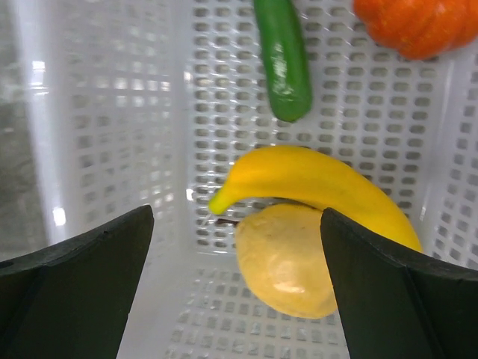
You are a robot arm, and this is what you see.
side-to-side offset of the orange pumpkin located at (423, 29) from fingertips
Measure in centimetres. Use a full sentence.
The side-to-side move that centers the gripper on the orange pumpkin located at (423, 29) is 9.8 centimetres to the right.
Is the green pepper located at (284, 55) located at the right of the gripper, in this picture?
Yes.
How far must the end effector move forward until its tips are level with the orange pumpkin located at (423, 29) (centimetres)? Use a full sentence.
Depth-wise, along the approach, the orange pumpkin located at (423, 29) lies in front of the fingers by 7.5 centimetres.
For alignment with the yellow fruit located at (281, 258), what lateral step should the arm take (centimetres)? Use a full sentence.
I need to move sideways to line up with the yellow fruit located at (281, 258), and the move is 2.7 centimetres to the right.
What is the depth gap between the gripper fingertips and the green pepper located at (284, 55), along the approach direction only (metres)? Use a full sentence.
Moving straight along its axis, the tool tip reaches the level of the green pepper located at (284, 55) after 0.093 metres.
